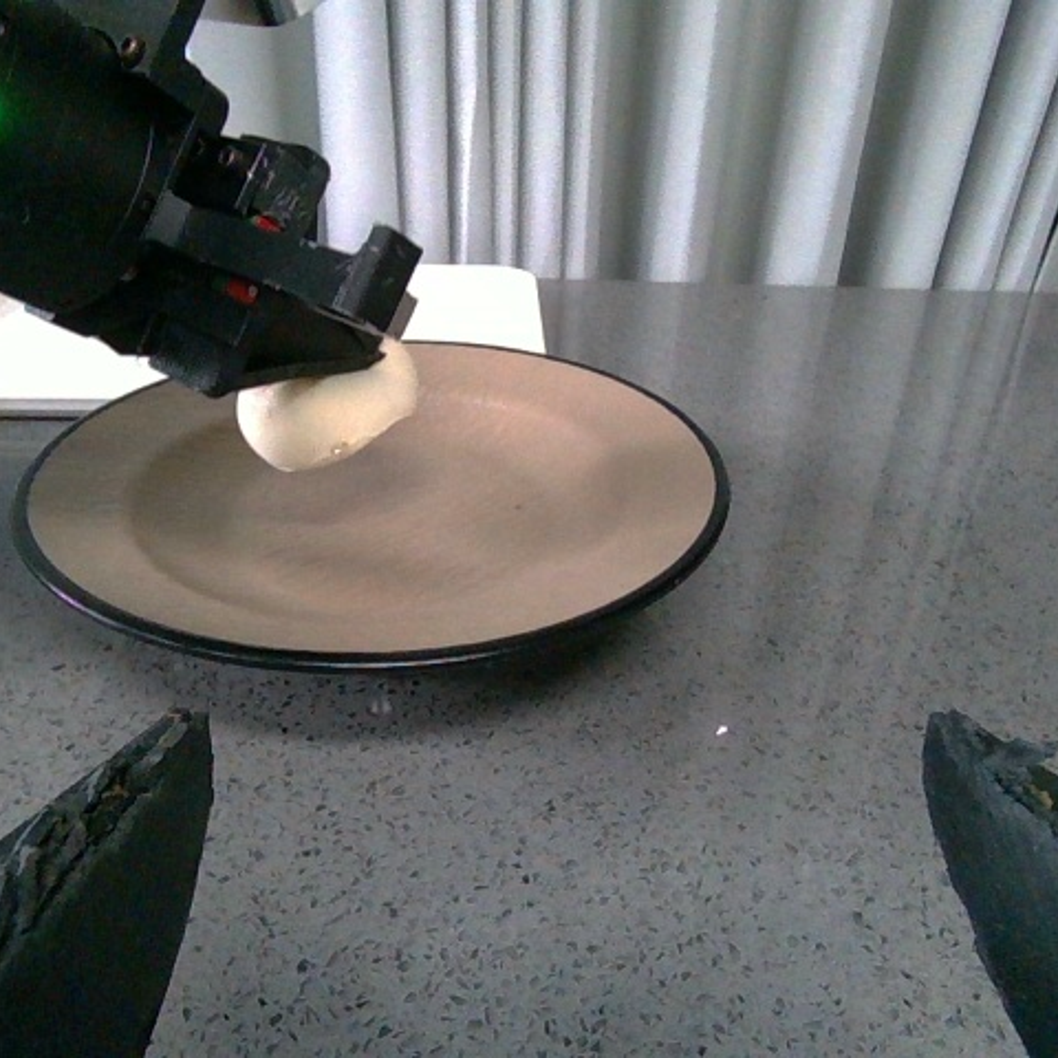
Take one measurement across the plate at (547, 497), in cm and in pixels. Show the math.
True size: about 20.8 cm
Opposite edges: (28, 567), (719, 459)
Size in the image = sqrt((719 - 28)^2 + (567 - 459)^2) = 699 px
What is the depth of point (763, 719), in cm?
25.1
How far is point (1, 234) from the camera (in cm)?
17.7
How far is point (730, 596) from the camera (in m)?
0.307
